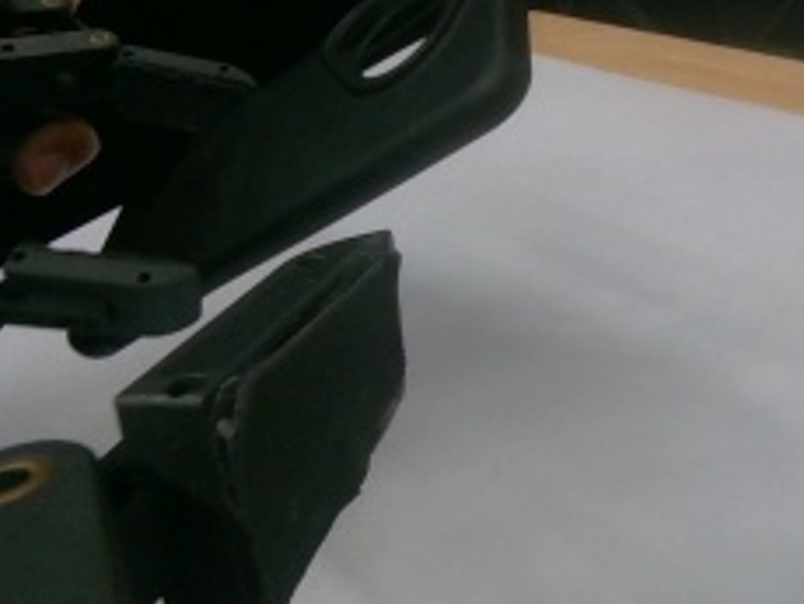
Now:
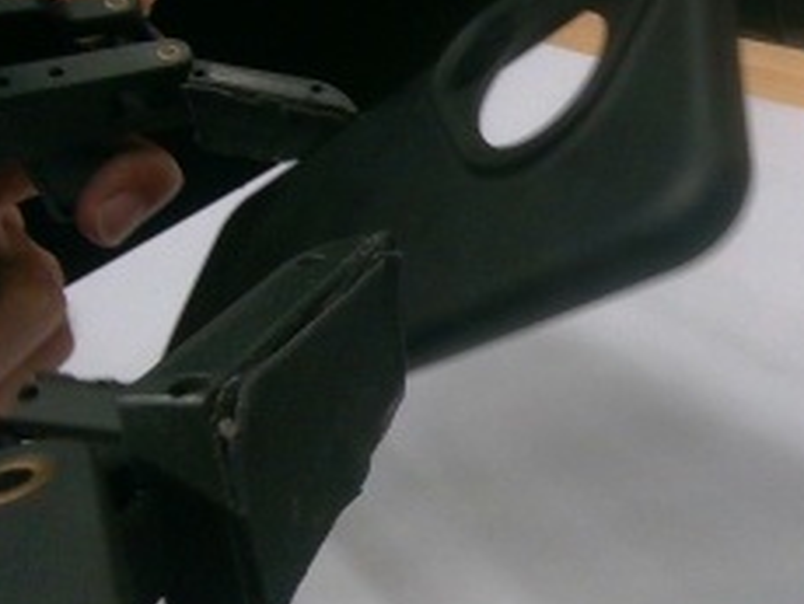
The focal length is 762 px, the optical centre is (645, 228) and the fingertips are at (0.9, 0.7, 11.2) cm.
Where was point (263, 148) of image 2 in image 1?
[177, 115]
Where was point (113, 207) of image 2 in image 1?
[45, 163]
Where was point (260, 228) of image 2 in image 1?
[175, 175]
